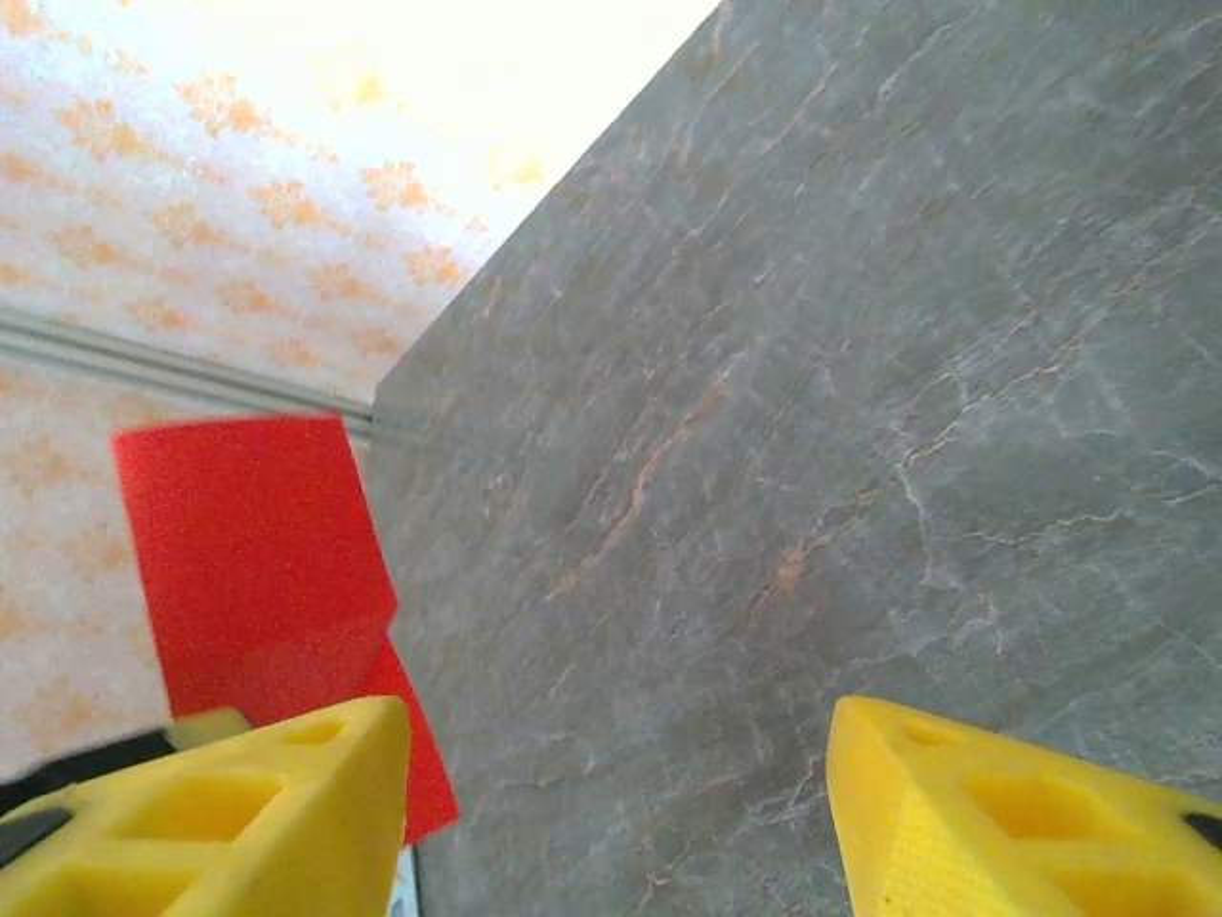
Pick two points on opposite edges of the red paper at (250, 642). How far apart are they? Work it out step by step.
Real size ≈ 9.2 cm
Endpoints: (164, 668), (396, 600)
Size in the image = √((396 - 164)² + (668 - 600)²) = 242 px
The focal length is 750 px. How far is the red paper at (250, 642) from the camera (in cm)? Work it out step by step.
Depth = focal length · real size / size in the image = 750 · 9.2 / 242 = 28.5 cm
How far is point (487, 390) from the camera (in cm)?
58.2
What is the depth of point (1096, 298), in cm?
22.9
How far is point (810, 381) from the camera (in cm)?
31.6
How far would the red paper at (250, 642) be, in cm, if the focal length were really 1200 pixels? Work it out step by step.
Depth = focal length · real size / size in the image = 1200 · 9.2 / 242 = 45.6 cm
